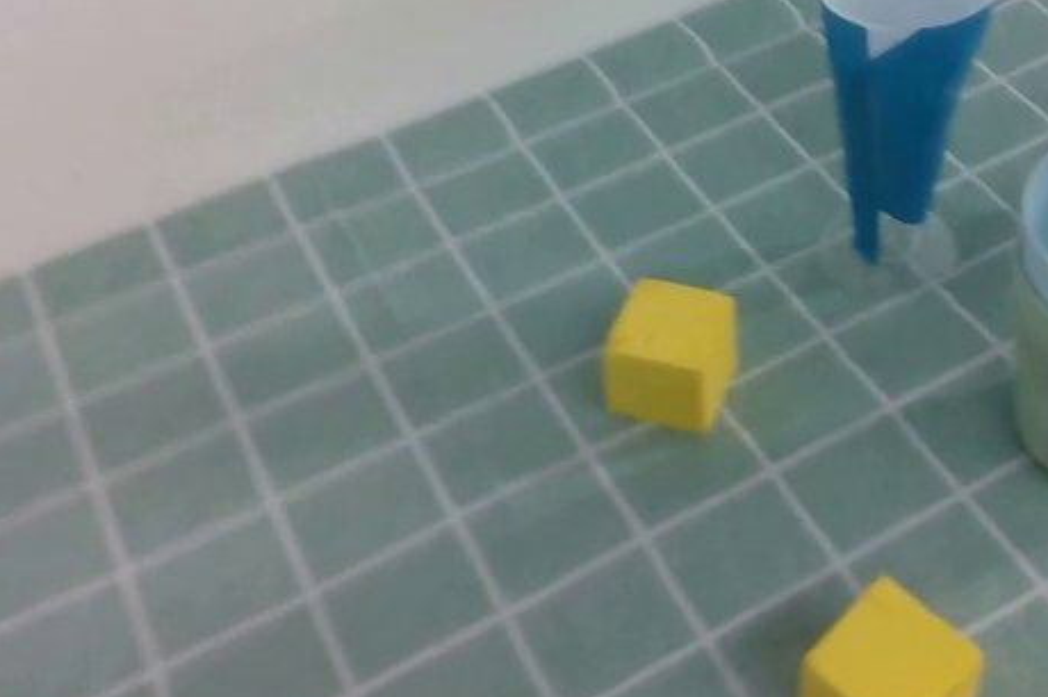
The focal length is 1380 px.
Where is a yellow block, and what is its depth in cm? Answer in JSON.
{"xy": [670, 358], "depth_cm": 46.5}
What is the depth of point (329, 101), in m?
0.596
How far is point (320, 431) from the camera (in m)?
0.494
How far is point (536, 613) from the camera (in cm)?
43.7
